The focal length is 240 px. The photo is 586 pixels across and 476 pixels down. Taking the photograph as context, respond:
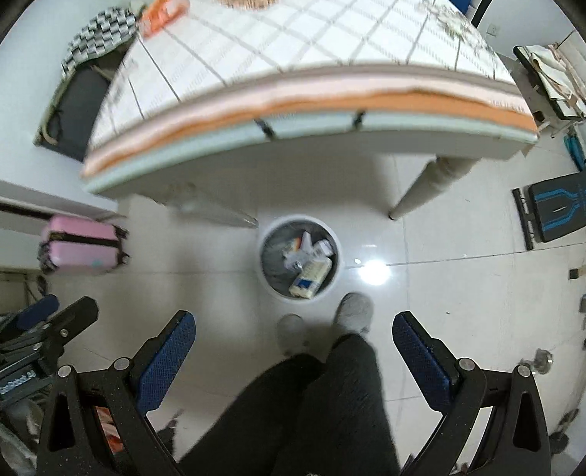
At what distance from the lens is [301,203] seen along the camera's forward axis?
954 millimetres

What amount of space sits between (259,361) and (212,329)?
248 mm

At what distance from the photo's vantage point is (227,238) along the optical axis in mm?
992

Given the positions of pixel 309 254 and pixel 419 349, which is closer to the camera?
pixel 419 349

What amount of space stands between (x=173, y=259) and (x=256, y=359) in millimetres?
600

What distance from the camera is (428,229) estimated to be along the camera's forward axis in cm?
85.2

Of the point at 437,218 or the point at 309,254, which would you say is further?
the point at 437,218

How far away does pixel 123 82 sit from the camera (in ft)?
0.96

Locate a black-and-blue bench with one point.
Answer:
[561, 211]

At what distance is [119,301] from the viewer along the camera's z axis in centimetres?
107.5

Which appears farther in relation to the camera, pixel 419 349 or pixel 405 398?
pixel 405 398

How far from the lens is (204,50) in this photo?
0.26 metres

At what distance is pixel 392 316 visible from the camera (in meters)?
0.84

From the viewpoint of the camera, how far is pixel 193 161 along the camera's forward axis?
25.2 cm

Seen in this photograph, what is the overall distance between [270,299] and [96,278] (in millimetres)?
1196

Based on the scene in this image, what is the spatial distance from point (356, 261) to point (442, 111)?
747 millimetres

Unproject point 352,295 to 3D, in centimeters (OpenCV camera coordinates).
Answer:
(22.5, 21.9, 86.5)

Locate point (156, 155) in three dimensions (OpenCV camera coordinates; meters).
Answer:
(-0.165, -0.101, 0.243)
